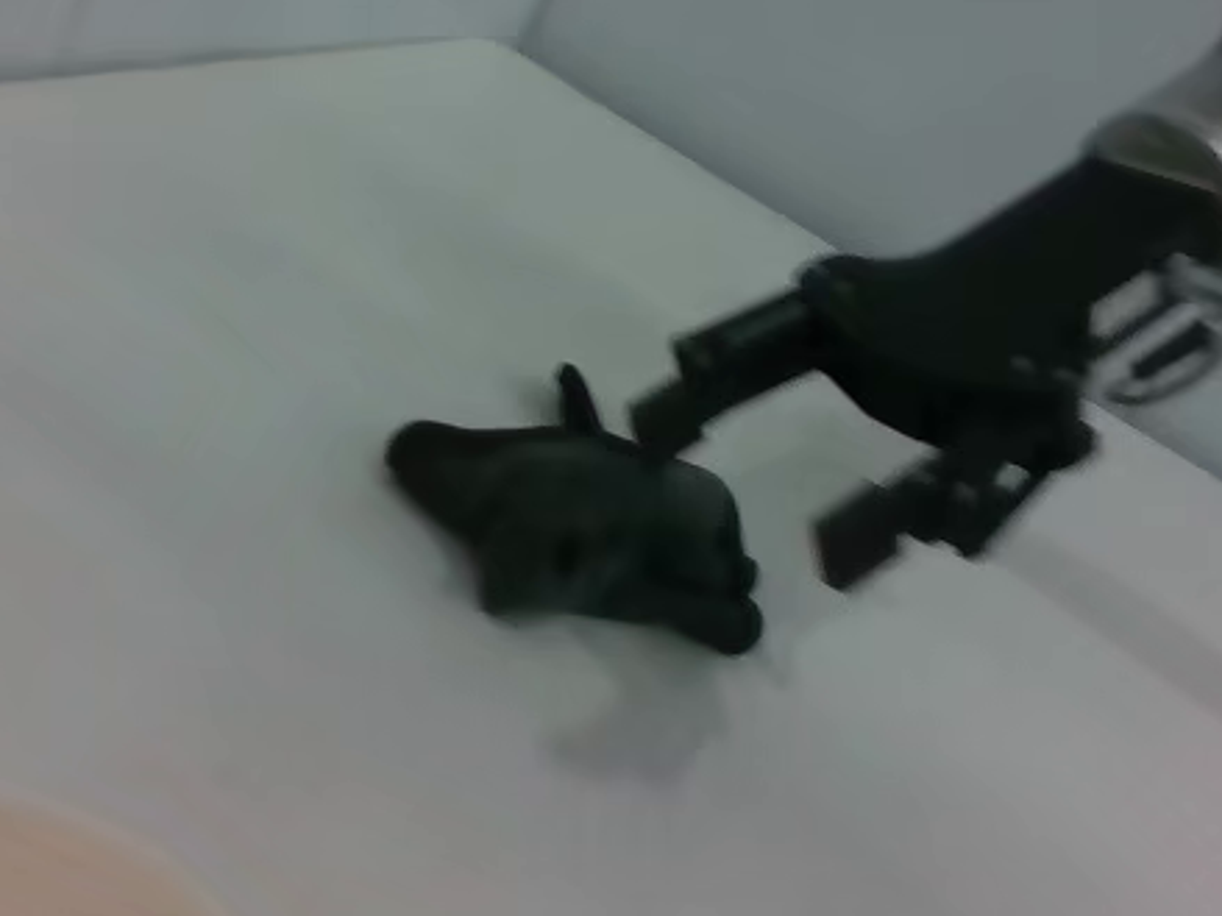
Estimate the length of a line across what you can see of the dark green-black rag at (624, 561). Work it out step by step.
True size ≈ 11.0 cm
Endpoints: (444, 423), (745, 653)
Apparent size = √((745 − 444)² + (653 − 423)²) = 379 px
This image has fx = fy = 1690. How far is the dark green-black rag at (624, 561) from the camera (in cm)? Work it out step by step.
Distance = focal length × true size / apparent size = 1690 × 11.0 / 379 = 49.1 cm
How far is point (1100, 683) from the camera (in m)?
0.592
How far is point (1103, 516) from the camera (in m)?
0.734
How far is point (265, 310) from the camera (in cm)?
55.0
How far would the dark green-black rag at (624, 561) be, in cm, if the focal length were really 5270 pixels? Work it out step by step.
Distance = focal length × true size / apparent size = 5270 × 11.0 / 379 = 153.0 cm
